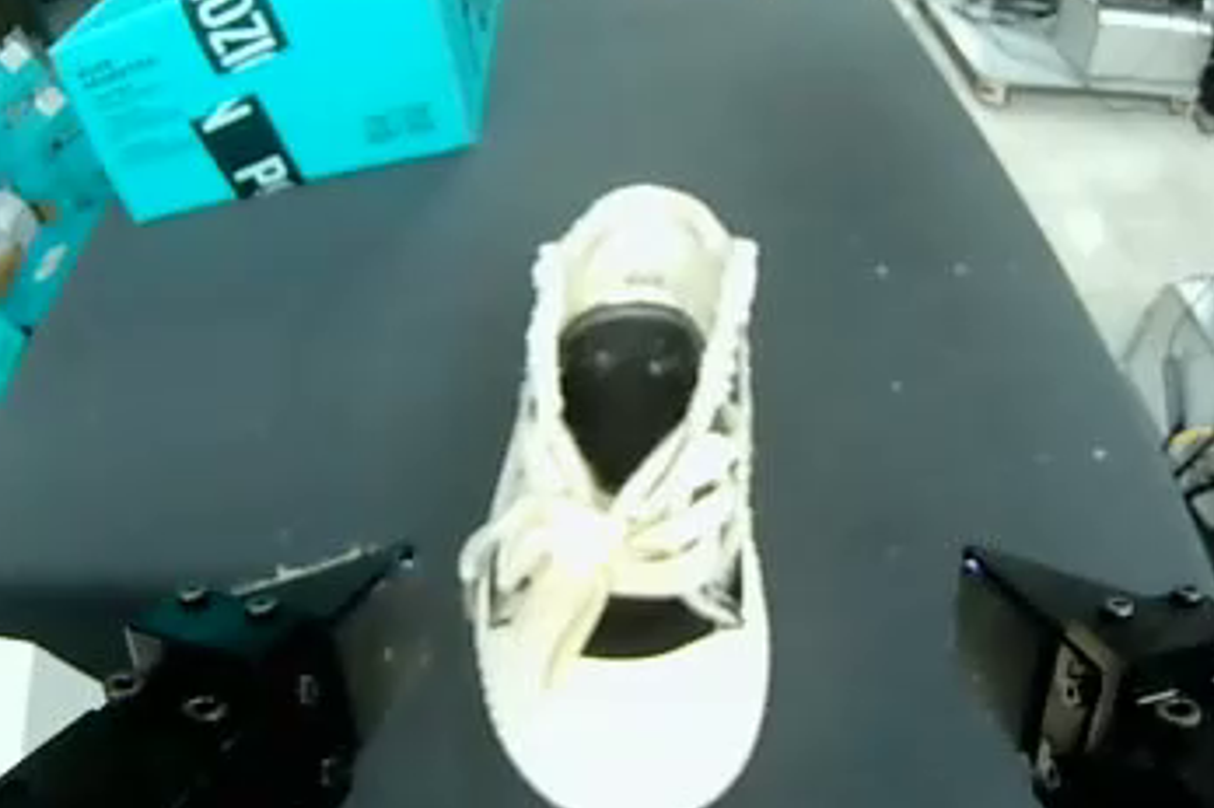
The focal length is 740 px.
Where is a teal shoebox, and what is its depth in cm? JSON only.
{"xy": [302, 40], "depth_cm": 38.6}
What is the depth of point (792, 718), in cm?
22.8
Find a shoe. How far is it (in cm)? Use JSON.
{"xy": [613, 596], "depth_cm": 19.6}
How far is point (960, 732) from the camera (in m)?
0.217
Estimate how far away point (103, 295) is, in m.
0.396
